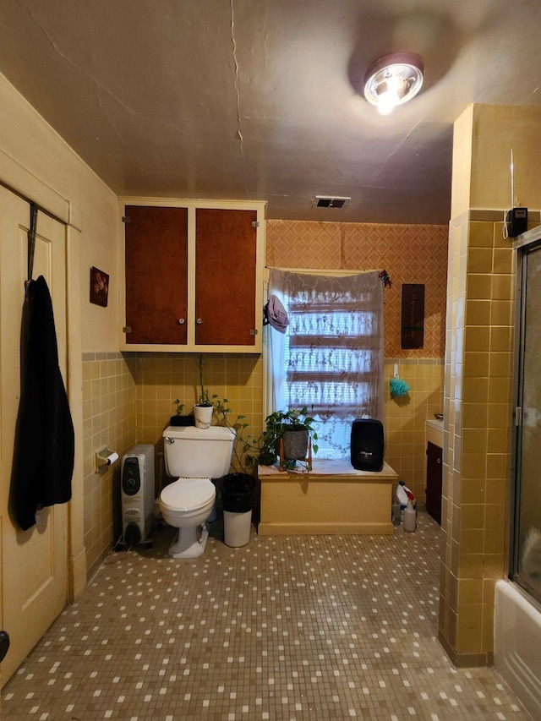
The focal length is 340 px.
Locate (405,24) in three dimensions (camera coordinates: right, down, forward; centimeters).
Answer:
(41, -102, 102)

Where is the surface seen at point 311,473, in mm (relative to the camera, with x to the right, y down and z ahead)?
(296, 818, 2424)

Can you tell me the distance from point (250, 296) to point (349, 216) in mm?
984

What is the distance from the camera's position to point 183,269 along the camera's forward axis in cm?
235

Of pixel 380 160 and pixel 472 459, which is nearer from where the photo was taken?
pixel 472 459

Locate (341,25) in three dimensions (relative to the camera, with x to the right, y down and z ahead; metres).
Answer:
(0.22, -1.02, 1.03)

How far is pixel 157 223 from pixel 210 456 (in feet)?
5.47

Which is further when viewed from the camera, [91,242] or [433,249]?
[433,249]

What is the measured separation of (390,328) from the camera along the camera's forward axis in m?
2.78

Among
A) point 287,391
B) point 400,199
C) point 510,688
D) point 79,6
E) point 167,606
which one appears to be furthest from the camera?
point 287,391

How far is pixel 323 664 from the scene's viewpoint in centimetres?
143

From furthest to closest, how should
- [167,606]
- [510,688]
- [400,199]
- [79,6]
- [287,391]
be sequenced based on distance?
[287,391], [400,199], [167,606], [510,688], [79,6]

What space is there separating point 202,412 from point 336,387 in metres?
1.08

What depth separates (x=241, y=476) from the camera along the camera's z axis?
2488mm

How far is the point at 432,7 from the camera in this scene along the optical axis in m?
0.97

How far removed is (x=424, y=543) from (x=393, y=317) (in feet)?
5.52

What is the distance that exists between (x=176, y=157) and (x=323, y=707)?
253 centimetres

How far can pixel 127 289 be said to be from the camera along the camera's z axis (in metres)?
2.34

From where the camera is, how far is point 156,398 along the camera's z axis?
2.68m

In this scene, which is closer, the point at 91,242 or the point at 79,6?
the point at 79,6

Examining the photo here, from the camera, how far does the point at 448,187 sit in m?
2.03

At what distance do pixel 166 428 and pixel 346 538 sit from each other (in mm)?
1527

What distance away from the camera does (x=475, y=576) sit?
4.68 ft
